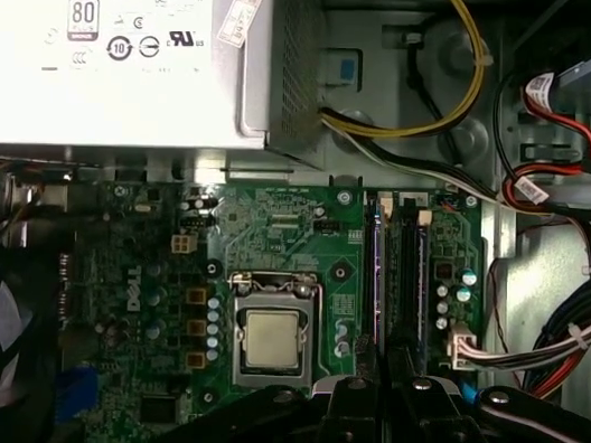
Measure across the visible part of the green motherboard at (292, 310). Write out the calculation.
Actual size ≈ 23.8 cm
Endpoints: (72, 313), (481, 309)
Apparent size = sqrt((481 - 72)^2 + (313 - 309)^2) = 409 px
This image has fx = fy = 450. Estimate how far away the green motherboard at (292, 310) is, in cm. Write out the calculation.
Depth = focal length * actual size / apparent size = 450 * 23.8 / 409 = 26.2 cm
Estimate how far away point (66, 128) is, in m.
0.12
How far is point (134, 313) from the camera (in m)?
0.26
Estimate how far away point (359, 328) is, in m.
0.25
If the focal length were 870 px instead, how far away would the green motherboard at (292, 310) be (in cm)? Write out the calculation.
Depth = focal length * actual size / apparent size = 870 * 23.8 / 409 = 50.6 cm
